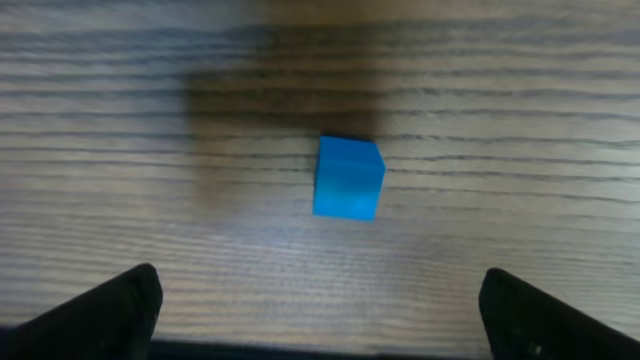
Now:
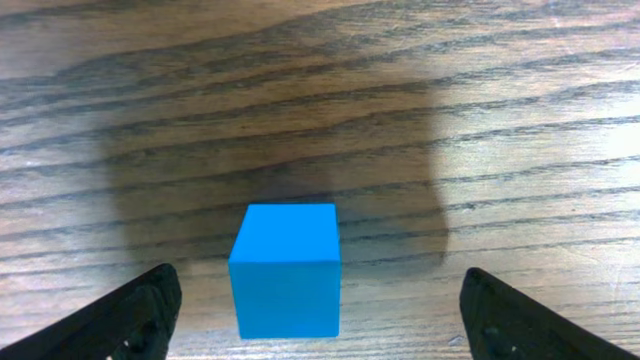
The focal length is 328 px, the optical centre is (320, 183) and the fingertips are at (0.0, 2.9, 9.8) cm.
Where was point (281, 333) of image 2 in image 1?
[341, 212]
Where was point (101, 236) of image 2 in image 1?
[217, 144]
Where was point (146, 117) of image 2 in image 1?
[271, 67]
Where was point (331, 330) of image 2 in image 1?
[370, 215]
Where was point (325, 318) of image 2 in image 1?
[367, 207]
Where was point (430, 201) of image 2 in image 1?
[437, 151]
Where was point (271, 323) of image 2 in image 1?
[337, 204]
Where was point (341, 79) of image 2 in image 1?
[396, 63]
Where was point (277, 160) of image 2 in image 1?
[345, 109]
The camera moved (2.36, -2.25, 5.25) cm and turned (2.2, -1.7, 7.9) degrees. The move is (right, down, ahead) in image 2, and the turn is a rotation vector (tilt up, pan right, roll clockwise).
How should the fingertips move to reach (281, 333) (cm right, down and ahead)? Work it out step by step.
Match in image 1: (341, 212)
Lens distortion: small
Corrected for the turn = (341, 212) rotated by (-2.2, 1.7, -7.9) degrees = (356, 221)
Disparity in y = 221 - 333 = -112 px
Pixels from centre = 221 - 183 = 38 px
Depth = (focal length * move down - pixels from centre * move ahead) / disparity = (328 * (-2.25) - 38 * 5.25) / (-112) = (-738 - 199.5) / (-112) = -937.5 / (-112) = 8.4 cm
Right of the camera = (x - centre x) * depth / focal length = (281 - 320) * 8.4 / 328 = -1.0 cm
Down from the camera = (y - centre y) * depth / focal length = (333 - 183) * 8.4 / 328 = 3.8 cm
From the fingertips = (right, down, depth) - fingertips = (-1.0, 3.8, 8.4) - (0.0, 2.9, 9.8) = (-1.0, 0.9, -1.4) cm
Is that point where the fingertips would close? yes
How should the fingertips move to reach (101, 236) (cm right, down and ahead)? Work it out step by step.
Match in image 1: (217, 144)
Lens distortion: small
Corrected for the turn = (217, 144) rotated by (-2.2, 1.7, -7.9) degrees = (224, 171)
Disparity in x = 224 - 101 = 123 px
Pixels from centre = 224 - 320 = -96 px
Depth = (focal length * move right - pixels from centre * move ahead) / disparity = (328 * 2.36 - (-96) * 5.25) / 123 = (774.08 - (-504)) / 123 = 1278.08 / 123 = 10.4 cm
Right of the camera = (x - centre x) * depth / focal length = (101 - 320) * 10.4 / 328 = -6.9 cm
Down from the camera = (y - centre y) * depth / focal length = (236 - 183) * 10.4 / 328 = 1.7 cm
From the fingertips = (right, down, depth) - fingertips = (-6.9, 1.7, 10.4) - (0.0, 2.9, 9.8) = (-6.9, -1.2, 0.6) cm
Is that point where the fingertips would close? no
